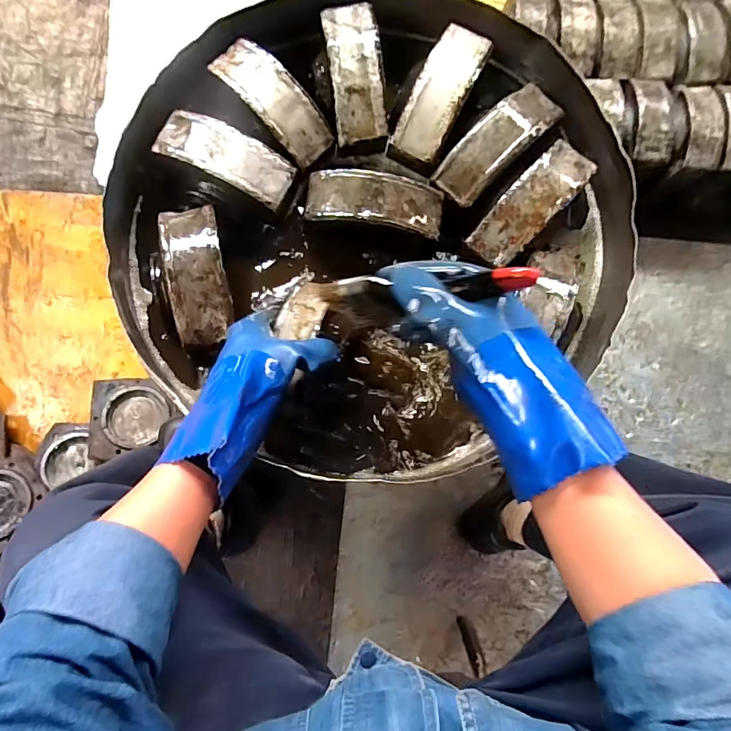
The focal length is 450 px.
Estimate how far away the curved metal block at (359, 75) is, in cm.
53.3
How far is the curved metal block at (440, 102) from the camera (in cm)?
53.2
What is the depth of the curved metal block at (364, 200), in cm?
52.0
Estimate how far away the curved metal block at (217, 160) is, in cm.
51.8
